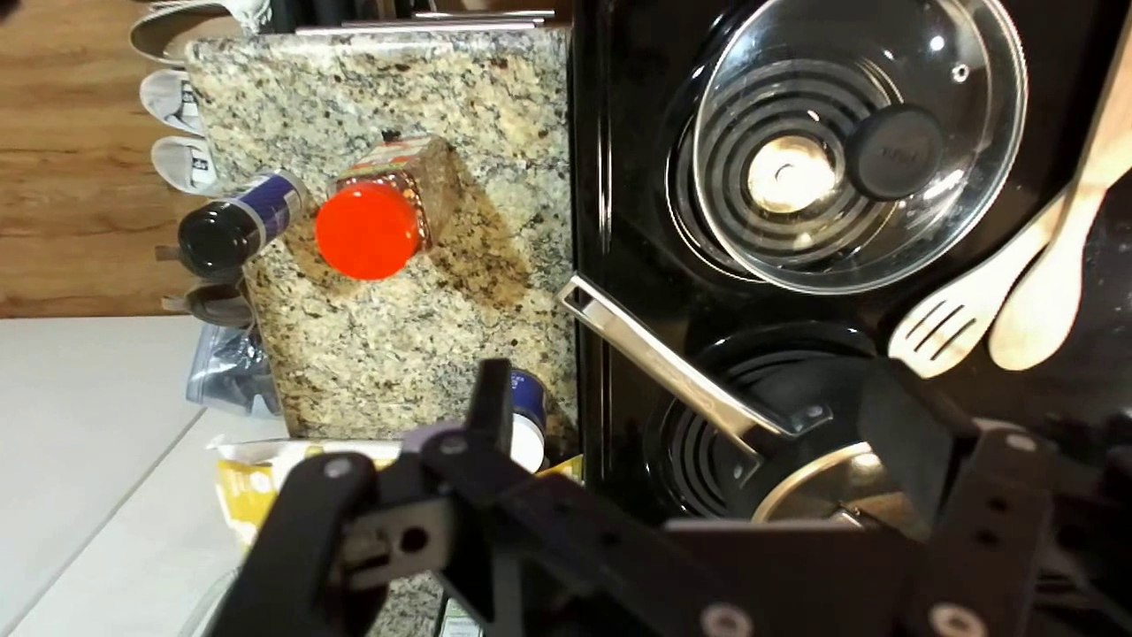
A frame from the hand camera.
Prompt: Suppose a toss meant for the bottle @ x=383, y=218 hit the slotted turner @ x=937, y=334 instead. Did it go wide to the right or left of the target, as seen by the camera?
Response: Right.

Prompt: After a 180-degree roll of the camera about its lens axis, is the bottle @ x=383, y=218 pictured to the right or left of the slotted turner?
Response: Right.

